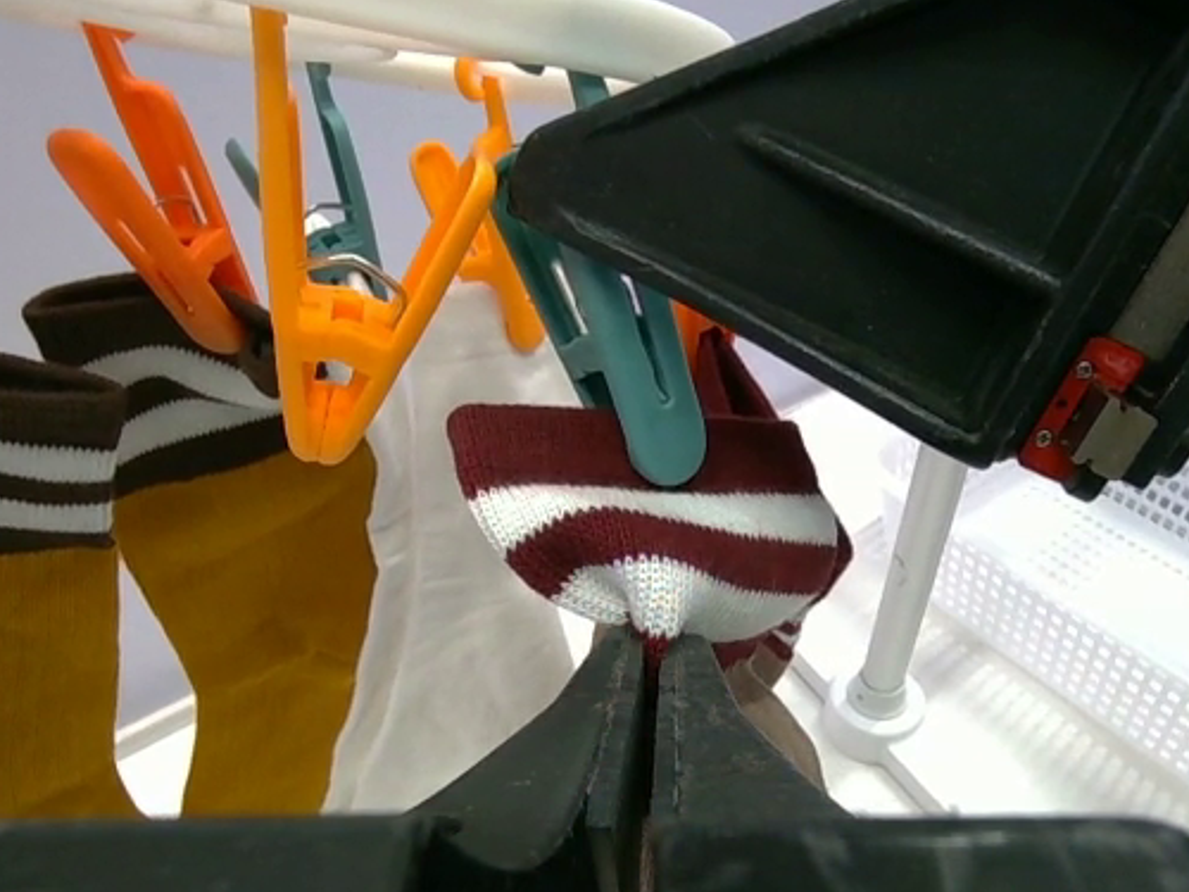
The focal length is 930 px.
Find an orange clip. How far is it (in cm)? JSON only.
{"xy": [172, 234], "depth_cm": 18.3}
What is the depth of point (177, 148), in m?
0.183
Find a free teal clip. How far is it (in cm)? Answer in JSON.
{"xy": [617, 341], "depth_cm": 13.9}
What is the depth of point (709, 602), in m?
0.144
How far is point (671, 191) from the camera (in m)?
0.125
